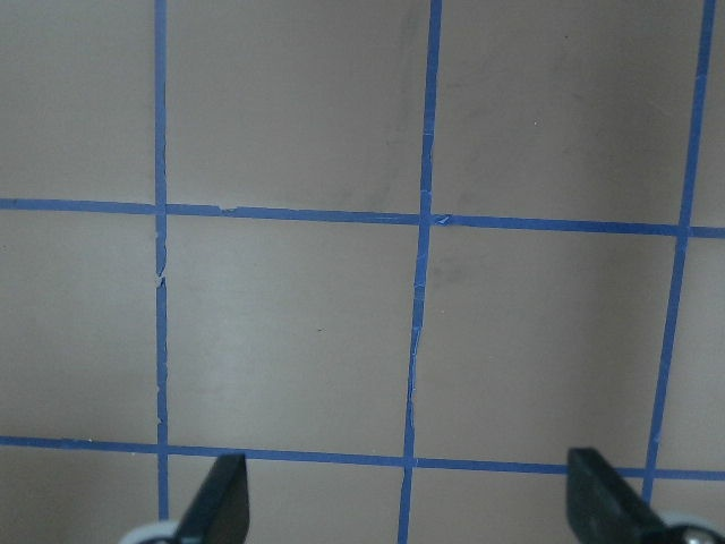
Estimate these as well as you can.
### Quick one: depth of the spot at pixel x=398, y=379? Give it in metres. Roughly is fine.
0.51 m

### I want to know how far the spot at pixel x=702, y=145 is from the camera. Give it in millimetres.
469 mm

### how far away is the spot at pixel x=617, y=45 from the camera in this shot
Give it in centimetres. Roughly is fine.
46 cm

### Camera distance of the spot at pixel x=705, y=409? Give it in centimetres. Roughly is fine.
50 cm

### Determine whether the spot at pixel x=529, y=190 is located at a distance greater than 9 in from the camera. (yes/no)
Yes

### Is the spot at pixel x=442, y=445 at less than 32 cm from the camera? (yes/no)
No

